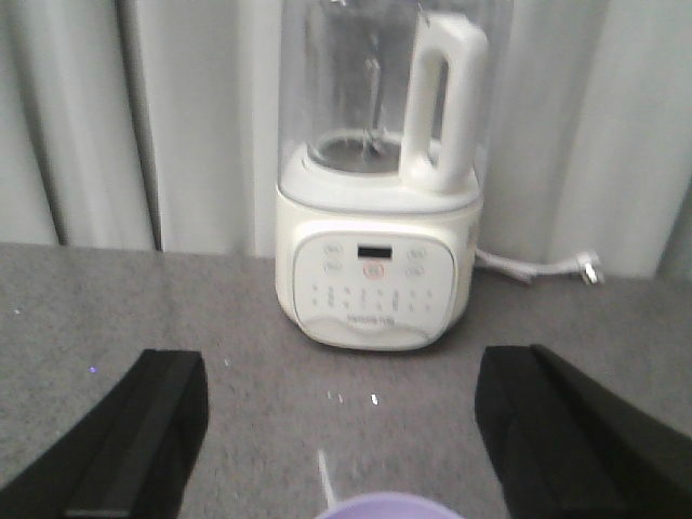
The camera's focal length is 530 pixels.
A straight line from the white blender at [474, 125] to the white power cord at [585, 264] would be 11.9 in long.
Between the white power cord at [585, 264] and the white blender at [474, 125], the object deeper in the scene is the white power cord.
